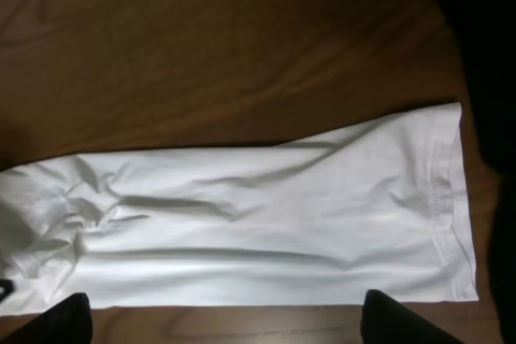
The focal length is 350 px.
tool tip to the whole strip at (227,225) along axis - 27.1cm.
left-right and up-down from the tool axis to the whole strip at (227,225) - Right: 0.2cm / down: 12.6cm.
